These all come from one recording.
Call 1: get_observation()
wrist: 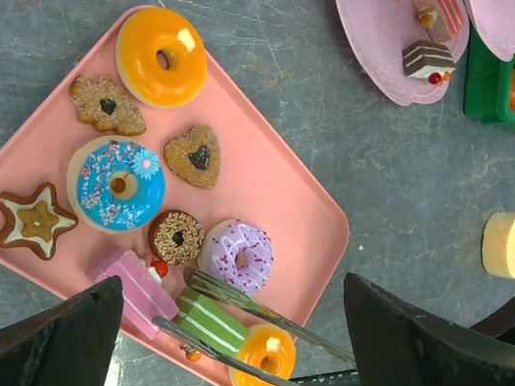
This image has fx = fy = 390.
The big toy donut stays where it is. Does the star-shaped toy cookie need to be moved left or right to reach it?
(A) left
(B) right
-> B
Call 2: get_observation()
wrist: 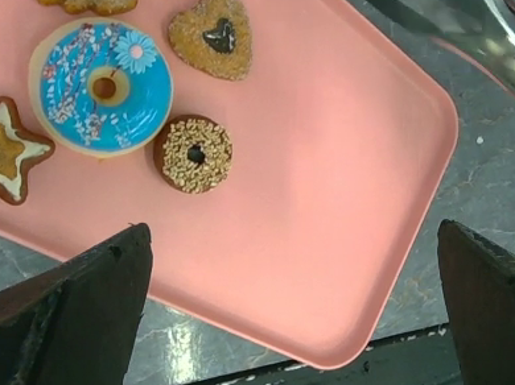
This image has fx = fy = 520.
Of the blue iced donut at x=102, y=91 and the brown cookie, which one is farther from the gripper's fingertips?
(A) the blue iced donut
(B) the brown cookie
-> B
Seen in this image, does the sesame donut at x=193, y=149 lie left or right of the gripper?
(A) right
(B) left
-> B
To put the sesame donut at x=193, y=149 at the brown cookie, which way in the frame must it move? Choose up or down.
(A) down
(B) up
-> B
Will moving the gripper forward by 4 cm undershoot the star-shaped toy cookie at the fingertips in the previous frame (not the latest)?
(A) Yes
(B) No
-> A
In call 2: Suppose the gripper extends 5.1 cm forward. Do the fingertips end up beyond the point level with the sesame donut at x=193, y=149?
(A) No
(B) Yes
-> A
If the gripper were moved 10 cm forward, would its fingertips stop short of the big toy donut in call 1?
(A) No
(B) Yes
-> B
